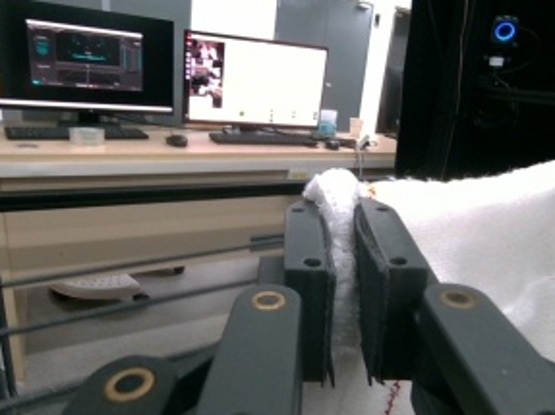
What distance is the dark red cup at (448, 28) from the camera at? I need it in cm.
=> Not found.
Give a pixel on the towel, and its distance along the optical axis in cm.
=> (501, 240), 12.0 centimetres
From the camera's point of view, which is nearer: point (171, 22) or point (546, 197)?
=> Point (546, 197).
